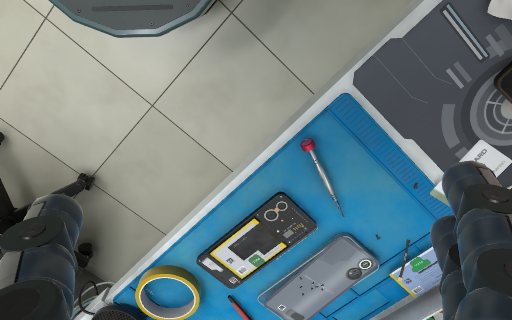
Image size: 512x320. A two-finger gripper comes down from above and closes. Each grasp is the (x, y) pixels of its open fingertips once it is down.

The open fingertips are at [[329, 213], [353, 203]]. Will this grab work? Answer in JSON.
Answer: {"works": false, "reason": "slips"}

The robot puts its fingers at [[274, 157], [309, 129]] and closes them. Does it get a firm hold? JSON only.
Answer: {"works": false, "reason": "slips"}

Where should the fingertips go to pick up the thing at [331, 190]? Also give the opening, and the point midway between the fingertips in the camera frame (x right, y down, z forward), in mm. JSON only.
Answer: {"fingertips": [[312, 183], [336, 172]], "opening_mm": 32, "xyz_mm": [84, 22, 448]}

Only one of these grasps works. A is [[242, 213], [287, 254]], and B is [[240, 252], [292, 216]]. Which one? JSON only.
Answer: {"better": "A", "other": "too_narrow"}

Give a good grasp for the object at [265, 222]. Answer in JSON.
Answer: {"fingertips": [[230, 223], [276, 262]]}

